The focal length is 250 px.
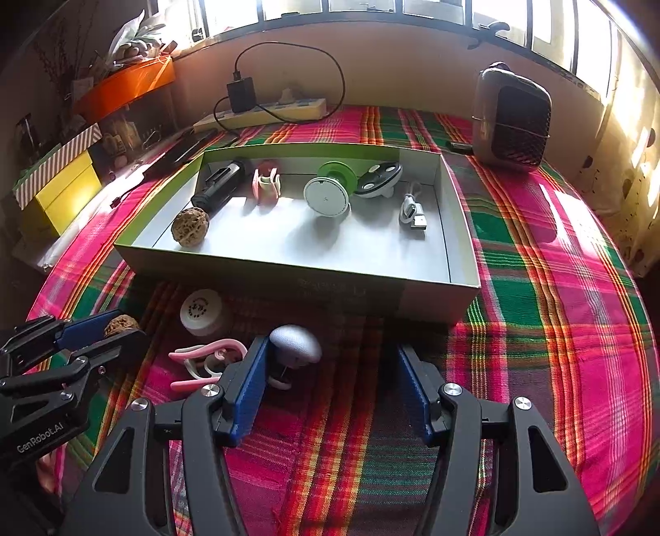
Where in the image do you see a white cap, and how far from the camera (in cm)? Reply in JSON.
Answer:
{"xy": [204, 313], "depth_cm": 12.3}

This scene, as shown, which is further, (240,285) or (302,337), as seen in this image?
(240,285)

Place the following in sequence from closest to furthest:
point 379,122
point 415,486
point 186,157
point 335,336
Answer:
point 415,486
point 335,336
point 186,157
point 379,122

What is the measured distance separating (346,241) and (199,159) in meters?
0.19

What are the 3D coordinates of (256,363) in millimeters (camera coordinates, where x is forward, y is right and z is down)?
(93, -28, 34)

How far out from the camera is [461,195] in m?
0.21

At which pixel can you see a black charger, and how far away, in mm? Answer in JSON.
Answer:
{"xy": [241, 95], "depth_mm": 358}

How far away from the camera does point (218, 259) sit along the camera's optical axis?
0.408 feet

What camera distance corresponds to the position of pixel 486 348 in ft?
0.39

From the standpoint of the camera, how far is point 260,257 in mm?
170

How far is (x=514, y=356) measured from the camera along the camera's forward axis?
0.371 ft

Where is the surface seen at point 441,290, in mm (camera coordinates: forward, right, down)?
(109, 52, 6)

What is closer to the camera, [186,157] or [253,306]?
[253,306]

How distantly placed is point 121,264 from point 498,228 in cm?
34.6

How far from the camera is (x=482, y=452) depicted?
8.5 centimetres

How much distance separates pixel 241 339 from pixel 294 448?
0.216ft

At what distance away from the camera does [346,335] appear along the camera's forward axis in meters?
0.13

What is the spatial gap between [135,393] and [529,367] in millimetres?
237

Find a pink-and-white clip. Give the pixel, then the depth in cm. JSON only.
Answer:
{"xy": [198, 365], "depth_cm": 11.2}

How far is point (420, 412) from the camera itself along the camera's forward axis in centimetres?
7.2
